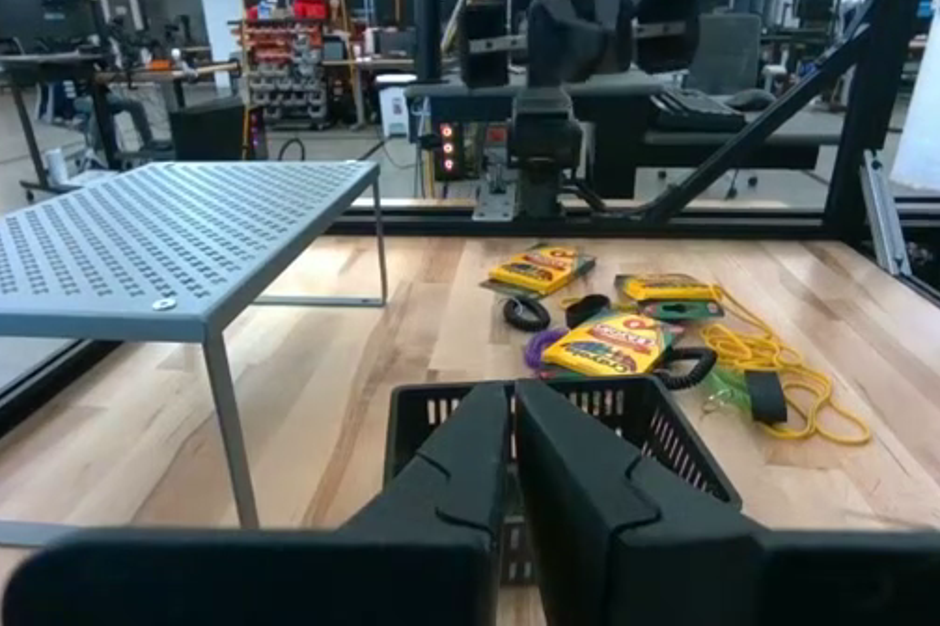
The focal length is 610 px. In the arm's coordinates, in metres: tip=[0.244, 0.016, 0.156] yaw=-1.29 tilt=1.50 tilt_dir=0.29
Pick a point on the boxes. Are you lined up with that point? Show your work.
Boxes: at (603, 343)
Where the gripper would land if it went straight down: below the image
Error right in the image ≈ 0.092 m
Error up in the image ≈ 0.309 m
Image right, in the arm's axes = (cos(yaw), sin(yaw)) = (cos(-1.29), sin(-1.29)) = (0.277, -0.961)
Image up, in the arm's axes = (-sin(yaw), cos(yaw)) = (0.961, 0.277)
Move = error right × image right + error up × image up = 0.092 × (0.277, -0.961) + 0.309 × (0.961, 0.277) = (0.322, -0.003) m
New position = tip + move = (0.244, 0.016) + (0.322, -0.003) = (0.566, 0.013) m
Distance to move = √(0.322² + (-0.003)²) = 0.322 m
Lined up (within 0.02 m)? 0.322 ≥ 0.02, so no
